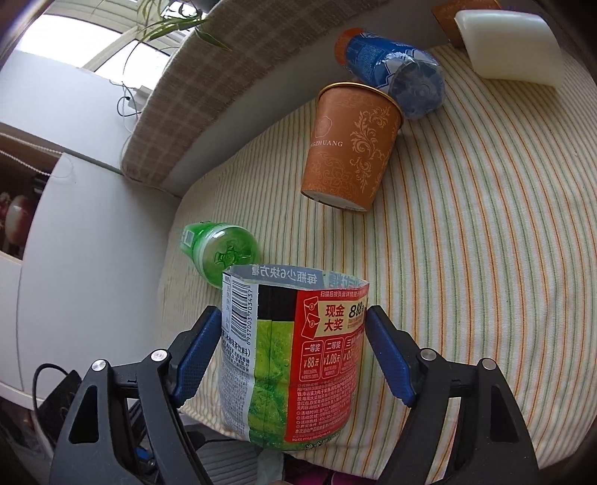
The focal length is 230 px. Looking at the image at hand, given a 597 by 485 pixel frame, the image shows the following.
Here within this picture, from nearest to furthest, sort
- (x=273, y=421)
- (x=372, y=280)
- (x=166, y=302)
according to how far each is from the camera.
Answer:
(x=273, y=421)
(x=372, y=280)
(x=166, y=302)

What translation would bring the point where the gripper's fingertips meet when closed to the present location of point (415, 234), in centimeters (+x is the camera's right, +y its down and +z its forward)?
(8.2, -4.5, 1.2)

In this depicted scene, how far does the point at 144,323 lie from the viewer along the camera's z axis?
450 mm

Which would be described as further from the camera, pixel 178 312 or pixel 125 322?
pixel 125 322

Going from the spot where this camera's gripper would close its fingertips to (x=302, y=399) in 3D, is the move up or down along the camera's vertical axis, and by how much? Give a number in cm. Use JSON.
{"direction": "down", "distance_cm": 3.0}

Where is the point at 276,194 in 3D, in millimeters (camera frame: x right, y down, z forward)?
(-20, -60, 255)

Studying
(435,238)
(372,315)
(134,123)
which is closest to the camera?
(372,315)

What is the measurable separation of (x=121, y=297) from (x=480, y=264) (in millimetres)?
620

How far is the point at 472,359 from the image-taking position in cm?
9.3

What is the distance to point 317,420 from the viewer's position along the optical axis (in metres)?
0.087

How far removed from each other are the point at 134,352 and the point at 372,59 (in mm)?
659

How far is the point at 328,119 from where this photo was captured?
140 millimetres

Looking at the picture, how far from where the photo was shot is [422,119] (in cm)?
15.3

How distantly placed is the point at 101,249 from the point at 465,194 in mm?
639

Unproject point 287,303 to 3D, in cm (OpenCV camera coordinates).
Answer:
(-0.3, 2.1, 8.6)

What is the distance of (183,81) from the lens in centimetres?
25.8

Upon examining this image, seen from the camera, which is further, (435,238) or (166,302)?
(166,302)

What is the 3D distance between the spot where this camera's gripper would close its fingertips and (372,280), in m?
0.062

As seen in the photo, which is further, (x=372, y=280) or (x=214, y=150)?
(x=214, y=150)

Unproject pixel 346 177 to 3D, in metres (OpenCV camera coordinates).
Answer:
(0.033, -0.044, 0.138)

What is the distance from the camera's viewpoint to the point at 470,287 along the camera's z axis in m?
0.108

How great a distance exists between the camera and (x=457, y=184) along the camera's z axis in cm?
12.7

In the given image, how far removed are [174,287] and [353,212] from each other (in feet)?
1.200

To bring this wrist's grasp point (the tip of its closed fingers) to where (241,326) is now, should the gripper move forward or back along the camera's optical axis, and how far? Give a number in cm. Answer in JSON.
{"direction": "back", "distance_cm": 3.9}

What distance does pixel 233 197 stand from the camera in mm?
327

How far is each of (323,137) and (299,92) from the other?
0.728ft

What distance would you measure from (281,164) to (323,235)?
4.78 inches
